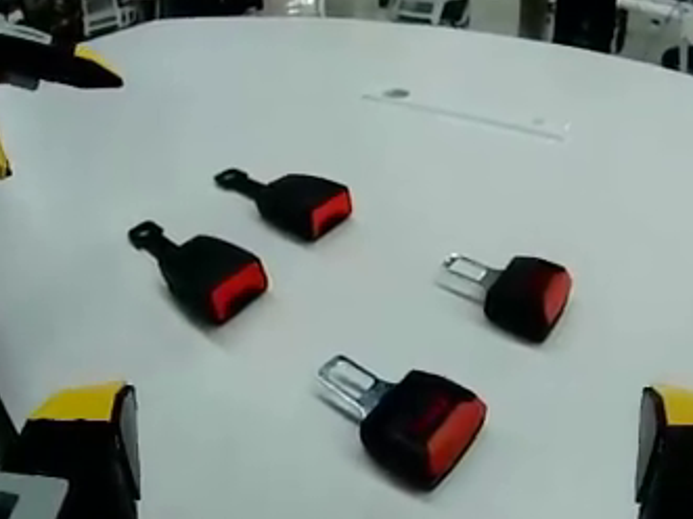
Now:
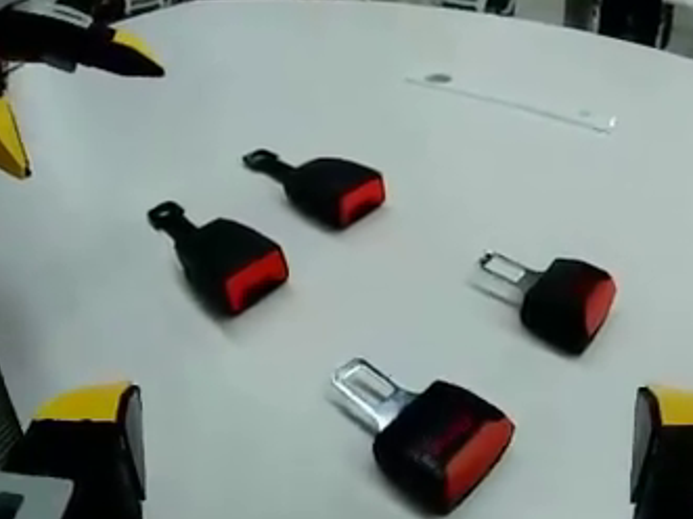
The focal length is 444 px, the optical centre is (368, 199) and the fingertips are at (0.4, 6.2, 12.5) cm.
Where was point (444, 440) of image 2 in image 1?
[424, 422]
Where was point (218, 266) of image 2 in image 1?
[202, 280]
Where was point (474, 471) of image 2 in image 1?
[453, 448]
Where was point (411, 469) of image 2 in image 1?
[395, 450]
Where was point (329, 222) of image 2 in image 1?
[302, 235]
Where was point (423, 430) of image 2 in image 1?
[404, 415]
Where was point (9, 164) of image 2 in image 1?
out of view
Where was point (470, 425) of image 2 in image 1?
[446, 408]
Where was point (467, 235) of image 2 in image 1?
[431, 242]
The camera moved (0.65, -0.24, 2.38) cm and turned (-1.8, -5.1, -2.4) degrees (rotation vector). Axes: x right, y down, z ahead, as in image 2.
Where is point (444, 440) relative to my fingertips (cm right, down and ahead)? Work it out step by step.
Match in image 1: (424, 422)
Lens distortion: too large to triangulate
Estimated depth ~ 16.6 cm
Right of the camera ~ 3.2 cm
Down from the camera ~ 10.3 cm
Offset = (right, down, depth) - fingertips = (3.2, 10.3, 16.6) - (0.4, 6.2, 12.5) = (2.8, 4.1, 4.1) cm
Between the fingers? no
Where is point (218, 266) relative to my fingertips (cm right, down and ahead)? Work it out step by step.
Match in image 1: (202, 280)
Lens distortion: too large to triangulate
Estimated depth ~ 26.3 cm
Right of the camera ~ -9.3 cm
Down from the camera ~ 4.2 cm
Offset = (right, down, depth) - fingertips = (-9.3, 4.2, 26.3) - (0.4, 6.2, 12.5) = (-9.7, -2.0, 13.8) cm
Between the fingers? no
